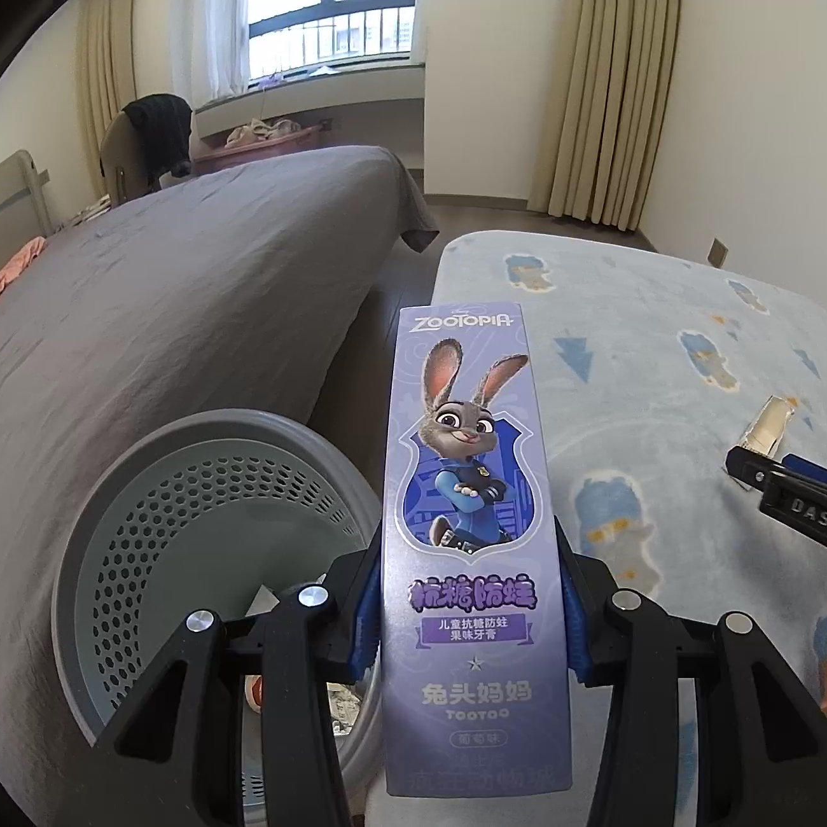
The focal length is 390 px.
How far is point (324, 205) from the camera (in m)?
0.561
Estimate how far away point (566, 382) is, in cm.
29.4
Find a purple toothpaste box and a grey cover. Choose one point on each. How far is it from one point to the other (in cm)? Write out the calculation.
Purple toothpaste box: pixel (475, 693), depth ≈ 7.2 cm
Grey cover: pixel (214, 291), depth ≈ 35.9 cm
Offset in the image plane ≈ 36.7 cm
Depth offset = 35.9 - 7.2 = 28.7 cm
Total distance = √(offset in the image plane² + depth offset²) = √(36.7² + 28.7²) = 46.6 cm
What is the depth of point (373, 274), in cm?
79.9
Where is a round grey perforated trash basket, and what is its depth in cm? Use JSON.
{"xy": [224, 504], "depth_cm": 28.0}
